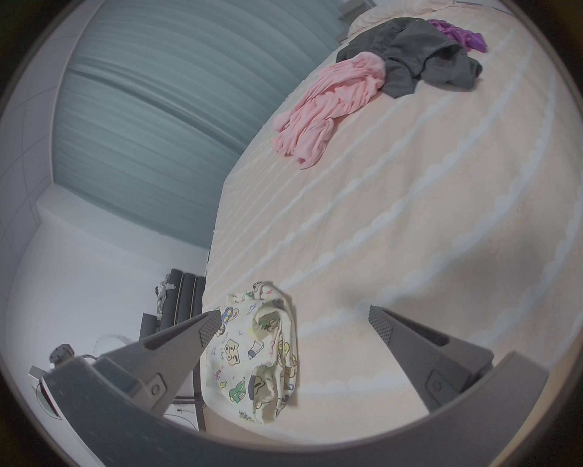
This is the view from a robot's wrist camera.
**Please tell me the depth of the spot at <287, 189> as seen from the camera.**
14.2 inches

**Please tell me the depth of the spot at <374, 366> as seen from the camera.**
4.4 inches

**Please tell me the depth of the spot at <303, 242> as seen from the camera.**
10.0 inches

**Please tell me the depth of the spot at <356, 176> as seen from the camera.**
8.6 inches

**Please tell me the depth of the spot at <164, 326> as seen from the camera.**
48.3 inches

**Please tell me the depth of the spot at <296, 116> as seen from the camera.**
12.8 inches

**How far does the spot at <235, 239> lie from the point of view of this shot?**
19.9 inches

